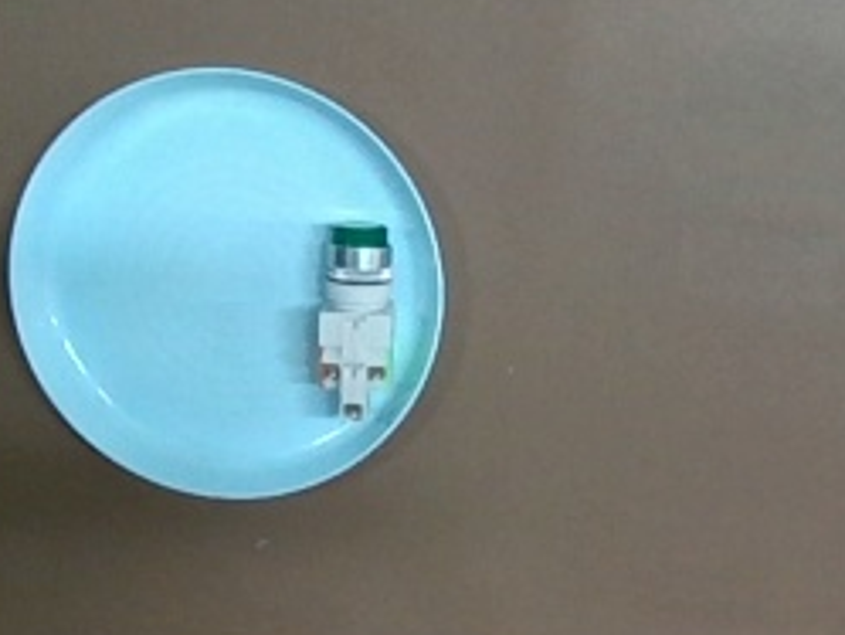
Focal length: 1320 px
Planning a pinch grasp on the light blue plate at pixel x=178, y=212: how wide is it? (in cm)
19 cm
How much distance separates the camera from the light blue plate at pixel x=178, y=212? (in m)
0.56 m
